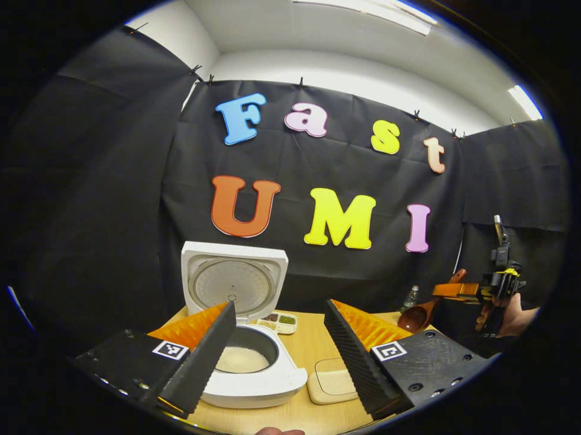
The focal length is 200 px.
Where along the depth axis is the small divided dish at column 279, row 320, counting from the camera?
In this image, the depth of the small divided dish at column 279, row 320 is roughly 60.7 centimetres.
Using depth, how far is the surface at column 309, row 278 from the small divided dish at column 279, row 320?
Measured in 3D, the distance from the surface at column 309, row 278 to the small divided dish at column 279, row 320 is 34.5 centimetres.
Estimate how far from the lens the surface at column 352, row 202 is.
The picture puts the surface at column 352, row 202 at a depth of 95.4 centimetres.
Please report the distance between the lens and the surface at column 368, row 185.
In this image, the depth of the surface at column 368, row 185 is roughly 95.8 centimetres.
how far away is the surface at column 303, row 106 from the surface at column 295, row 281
The surface at column 295, row 281 and the surface at column 303, row 106 are 107.9 centimetres apart.
